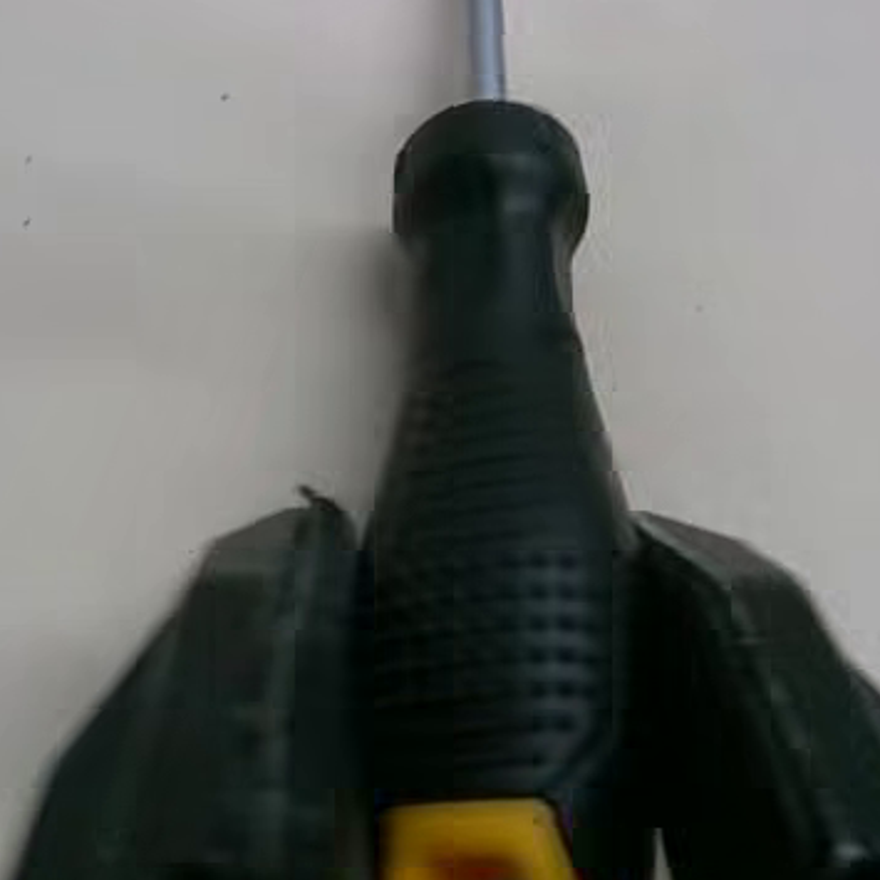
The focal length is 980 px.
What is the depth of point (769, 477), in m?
0.11
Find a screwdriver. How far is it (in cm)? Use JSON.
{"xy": [499, 536], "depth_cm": 8.0}
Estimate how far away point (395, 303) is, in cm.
11.9
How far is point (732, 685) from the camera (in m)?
0.06
